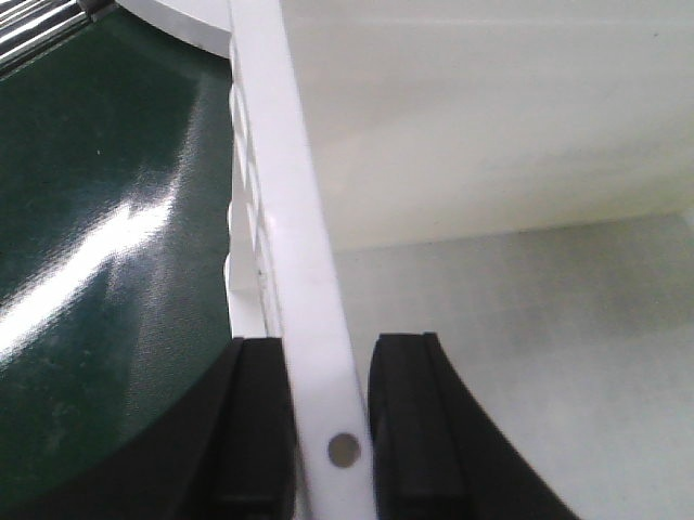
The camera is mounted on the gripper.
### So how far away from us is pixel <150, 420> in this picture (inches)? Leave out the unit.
13.0

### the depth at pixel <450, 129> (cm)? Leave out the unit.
24.6

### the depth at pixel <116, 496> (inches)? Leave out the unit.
2.6

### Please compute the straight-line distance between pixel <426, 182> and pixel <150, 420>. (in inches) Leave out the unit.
8.7

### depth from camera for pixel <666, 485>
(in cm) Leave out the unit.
35.1

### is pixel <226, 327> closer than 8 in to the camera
no

